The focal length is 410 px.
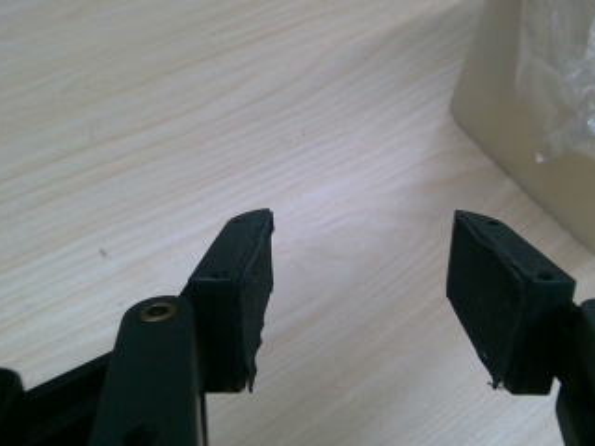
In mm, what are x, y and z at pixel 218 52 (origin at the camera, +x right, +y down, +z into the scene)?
(-52, -112, 270)

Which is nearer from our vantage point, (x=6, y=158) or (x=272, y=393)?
(x=272, y=393)

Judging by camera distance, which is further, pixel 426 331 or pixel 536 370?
pixel 426 331

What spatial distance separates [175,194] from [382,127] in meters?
0.123

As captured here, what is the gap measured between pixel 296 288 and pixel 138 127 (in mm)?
136

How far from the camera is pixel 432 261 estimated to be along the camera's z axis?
19.7 cm

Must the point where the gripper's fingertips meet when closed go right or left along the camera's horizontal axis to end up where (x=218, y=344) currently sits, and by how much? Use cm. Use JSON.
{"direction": "left", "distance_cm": 3.3}

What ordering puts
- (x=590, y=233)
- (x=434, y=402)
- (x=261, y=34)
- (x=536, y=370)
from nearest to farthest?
(x=536, y=370)
(x=434, y=402)
(x=590, y=233)
(x=261, y=34)

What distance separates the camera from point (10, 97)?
0.842ft

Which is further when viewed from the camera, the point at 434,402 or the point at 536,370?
the point at 434,402

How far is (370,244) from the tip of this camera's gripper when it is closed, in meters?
0.092

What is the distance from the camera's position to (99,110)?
9.83 inches

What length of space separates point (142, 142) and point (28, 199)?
64 millimetres

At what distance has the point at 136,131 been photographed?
9.49 inches

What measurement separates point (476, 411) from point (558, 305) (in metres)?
0.119

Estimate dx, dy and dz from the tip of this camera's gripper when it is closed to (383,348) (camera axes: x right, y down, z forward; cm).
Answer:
(2.1, 4.9, 6.6)

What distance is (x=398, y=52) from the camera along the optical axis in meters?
0.267

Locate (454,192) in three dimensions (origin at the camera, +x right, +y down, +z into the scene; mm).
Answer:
(86, -17, 214)

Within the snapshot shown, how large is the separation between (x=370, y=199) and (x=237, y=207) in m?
0.071

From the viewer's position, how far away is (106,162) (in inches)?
9.11

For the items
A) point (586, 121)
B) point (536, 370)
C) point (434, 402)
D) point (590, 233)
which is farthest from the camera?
point (590, 233)

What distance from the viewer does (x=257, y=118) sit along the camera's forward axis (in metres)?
0.243

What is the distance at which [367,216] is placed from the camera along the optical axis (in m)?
0.209

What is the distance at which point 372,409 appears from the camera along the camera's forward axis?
167mm

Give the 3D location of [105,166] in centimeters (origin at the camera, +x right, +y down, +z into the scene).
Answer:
(-10.5, -3.1, 23.0)

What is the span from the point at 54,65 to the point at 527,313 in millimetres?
303

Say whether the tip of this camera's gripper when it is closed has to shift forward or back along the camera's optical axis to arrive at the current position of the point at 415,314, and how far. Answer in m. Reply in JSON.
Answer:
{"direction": "forward", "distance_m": 0.072}
